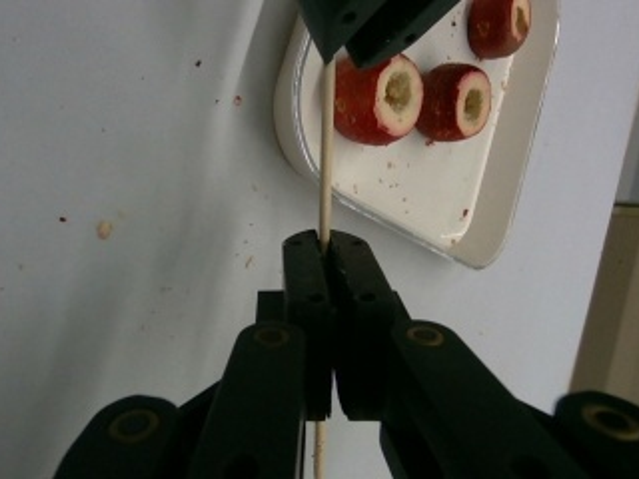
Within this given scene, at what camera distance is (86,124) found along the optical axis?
3.78 inches

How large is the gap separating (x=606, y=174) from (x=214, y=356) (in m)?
0.390

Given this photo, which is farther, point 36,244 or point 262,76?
point 262,76

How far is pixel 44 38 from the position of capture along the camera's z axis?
0.288 feet

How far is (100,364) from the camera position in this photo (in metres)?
0.105

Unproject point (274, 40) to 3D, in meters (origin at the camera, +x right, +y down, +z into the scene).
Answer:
(-0.014, -0.060, 0.130)

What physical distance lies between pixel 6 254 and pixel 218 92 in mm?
67

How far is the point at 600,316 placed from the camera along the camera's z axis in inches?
53.95

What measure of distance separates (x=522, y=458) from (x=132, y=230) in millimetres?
94

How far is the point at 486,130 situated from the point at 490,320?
11.1 centimetres

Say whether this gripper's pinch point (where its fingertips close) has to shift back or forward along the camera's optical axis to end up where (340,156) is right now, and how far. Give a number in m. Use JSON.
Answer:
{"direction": "forward", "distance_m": 0.040}

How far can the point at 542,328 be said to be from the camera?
0.330 meters

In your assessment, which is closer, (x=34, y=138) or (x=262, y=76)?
(x=34, y=138)

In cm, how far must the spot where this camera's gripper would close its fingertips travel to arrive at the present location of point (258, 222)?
3.2

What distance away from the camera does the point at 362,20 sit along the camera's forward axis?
0.083 m

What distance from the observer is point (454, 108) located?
0.164 metres

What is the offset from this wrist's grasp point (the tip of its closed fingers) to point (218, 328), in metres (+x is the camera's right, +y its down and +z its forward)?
(-0.030, 0.021, 0.017)

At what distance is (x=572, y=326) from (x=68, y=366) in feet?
1.291

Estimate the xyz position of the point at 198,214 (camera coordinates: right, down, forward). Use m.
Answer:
(-0.034, -0.007, 0.120)

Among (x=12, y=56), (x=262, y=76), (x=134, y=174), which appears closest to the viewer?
(x=12, y=56)

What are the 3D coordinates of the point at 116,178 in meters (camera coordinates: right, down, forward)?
(-0.050, -0.015, 0.102)

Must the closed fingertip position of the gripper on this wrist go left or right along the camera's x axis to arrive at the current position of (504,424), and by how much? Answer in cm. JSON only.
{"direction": "right", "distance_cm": 2.1}

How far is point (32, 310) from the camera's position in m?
0.093

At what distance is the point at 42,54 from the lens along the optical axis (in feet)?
0.288

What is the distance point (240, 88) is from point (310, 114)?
2.6cm

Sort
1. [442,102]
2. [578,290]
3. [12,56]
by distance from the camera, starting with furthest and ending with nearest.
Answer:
[578,290] → [442,102] → [12,56]
